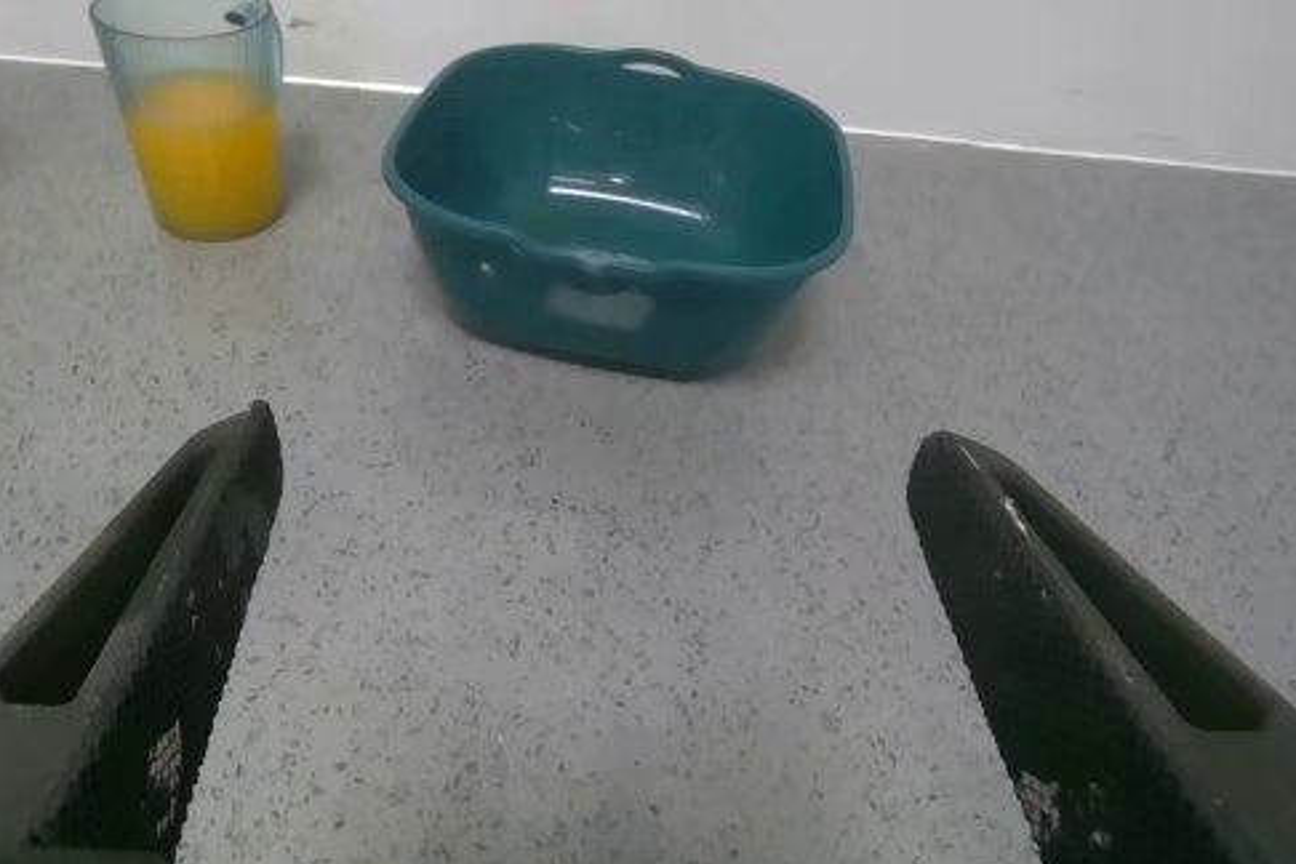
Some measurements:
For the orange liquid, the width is 8 cm.
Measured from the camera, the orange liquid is 47 cm away.
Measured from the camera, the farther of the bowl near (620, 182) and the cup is the bowl.
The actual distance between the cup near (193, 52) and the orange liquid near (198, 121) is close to 4 cm.
